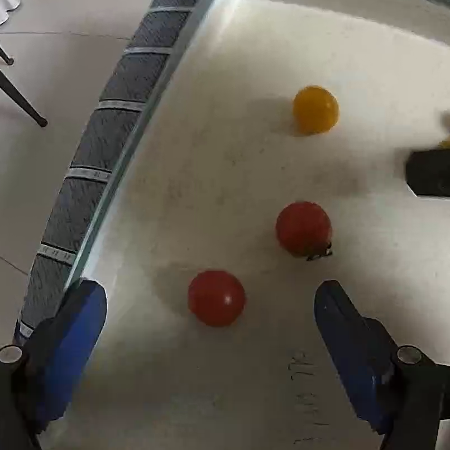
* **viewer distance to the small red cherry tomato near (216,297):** 11.8 cm.
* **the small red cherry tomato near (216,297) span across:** 2.1 cm.
